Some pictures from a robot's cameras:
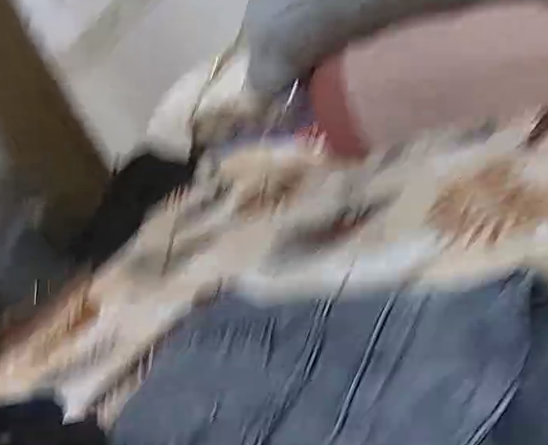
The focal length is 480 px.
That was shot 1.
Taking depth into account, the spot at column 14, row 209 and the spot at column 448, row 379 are 1.349 m apart.
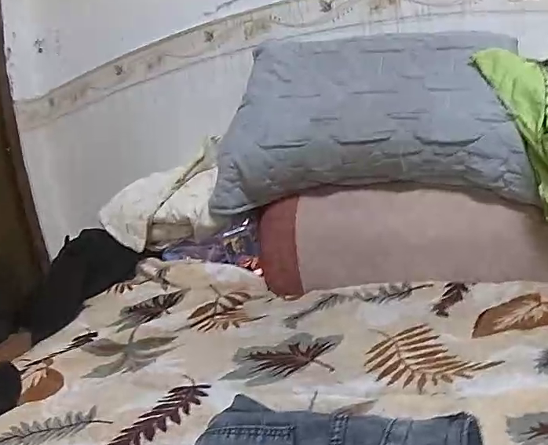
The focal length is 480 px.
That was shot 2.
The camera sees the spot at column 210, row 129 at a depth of 1.217 m.
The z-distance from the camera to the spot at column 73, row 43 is 1.328 m.
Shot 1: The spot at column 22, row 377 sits 0.608 m from the camera.
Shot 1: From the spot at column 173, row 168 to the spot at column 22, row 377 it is 0.505 m.
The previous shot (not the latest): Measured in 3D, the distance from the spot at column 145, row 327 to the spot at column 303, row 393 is 0.341 m.
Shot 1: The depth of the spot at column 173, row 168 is 0.970 m.
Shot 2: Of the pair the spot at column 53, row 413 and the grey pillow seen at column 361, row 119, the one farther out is the grey pillow seen at column 361, row 119.
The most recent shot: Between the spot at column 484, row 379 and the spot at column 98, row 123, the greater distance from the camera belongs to the spot at column 98, row 123.
